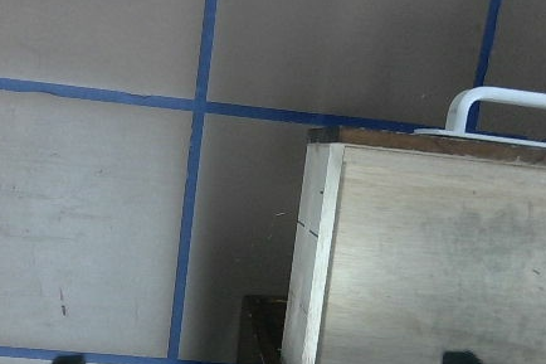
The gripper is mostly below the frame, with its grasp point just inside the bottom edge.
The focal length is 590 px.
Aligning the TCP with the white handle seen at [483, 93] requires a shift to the right.
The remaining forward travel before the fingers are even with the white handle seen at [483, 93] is 0.222 metres.
